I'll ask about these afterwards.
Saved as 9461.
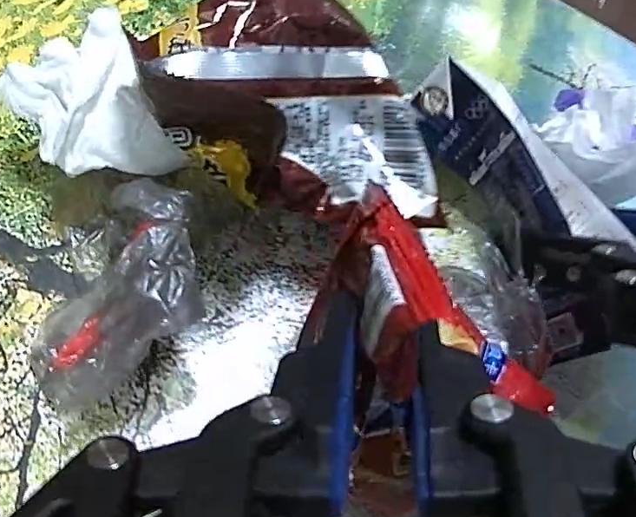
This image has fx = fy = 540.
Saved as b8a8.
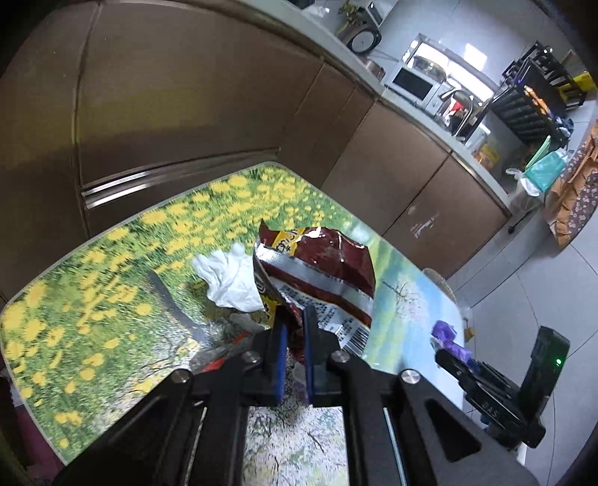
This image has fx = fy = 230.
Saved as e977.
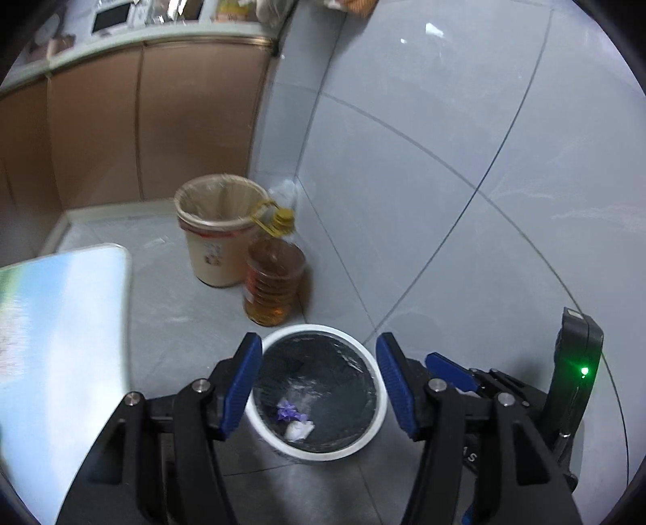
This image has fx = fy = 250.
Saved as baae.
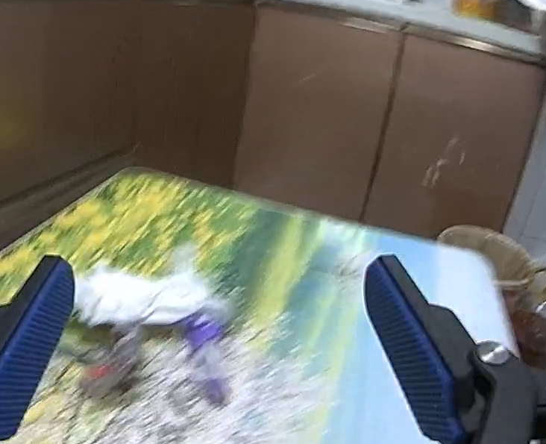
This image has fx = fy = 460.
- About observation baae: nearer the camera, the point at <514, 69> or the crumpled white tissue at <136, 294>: crumpled white tissue at <136, 294>
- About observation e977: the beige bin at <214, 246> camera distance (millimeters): 606
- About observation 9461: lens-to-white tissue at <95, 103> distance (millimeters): 155
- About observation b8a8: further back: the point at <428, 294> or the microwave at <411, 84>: microwave at <411, 84>
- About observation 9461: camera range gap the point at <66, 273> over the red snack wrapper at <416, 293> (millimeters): 58
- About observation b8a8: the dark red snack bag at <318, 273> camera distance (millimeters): 126
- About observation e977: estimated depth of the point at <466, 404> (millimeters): 63
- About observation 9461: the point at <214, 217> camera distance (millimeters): 196
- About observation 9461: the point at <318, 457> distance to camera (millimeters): 77
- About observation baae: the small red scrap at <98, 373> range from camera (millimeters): 353
